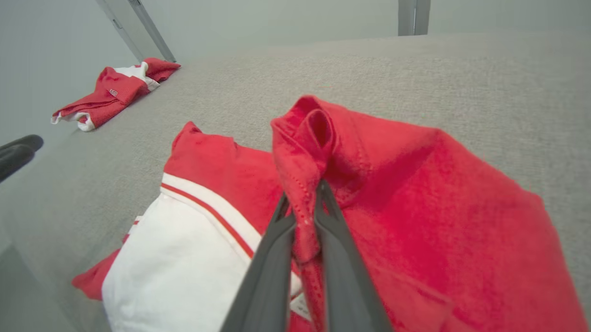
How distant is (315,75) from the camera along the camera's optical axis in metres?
0.291

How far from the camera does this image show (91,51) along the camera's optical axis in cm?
78.1

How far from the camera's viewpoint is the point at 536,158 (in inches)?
5.65

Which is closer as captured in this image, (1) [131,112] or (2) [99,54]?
(1) [131,112]

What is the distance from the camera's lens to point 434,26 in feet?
1.767

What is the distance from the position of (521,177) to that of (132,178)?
0.335m

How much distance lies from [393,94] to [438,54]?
0.093 meters

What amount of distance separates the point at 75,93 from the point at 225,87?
73.9cm

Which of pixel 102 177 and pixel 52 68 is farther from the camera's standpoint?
pixel 52 68

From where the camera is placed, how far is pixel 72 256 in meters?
0.207

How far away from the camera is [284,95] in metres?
0.276

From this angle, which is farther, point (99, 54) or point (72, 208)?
point (99, 54)

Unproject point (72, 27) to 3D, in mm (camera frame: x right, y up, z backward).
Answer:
(-712, 442, -719)

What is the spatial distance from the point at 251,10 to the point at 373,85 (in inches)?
24.72

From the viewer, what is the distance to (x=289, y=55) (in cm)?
36.5

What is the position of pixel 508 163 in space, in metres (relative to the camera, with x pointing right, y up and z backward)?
(0.137, 0.002, -0.147)

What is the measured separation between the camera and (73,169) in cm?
31.8
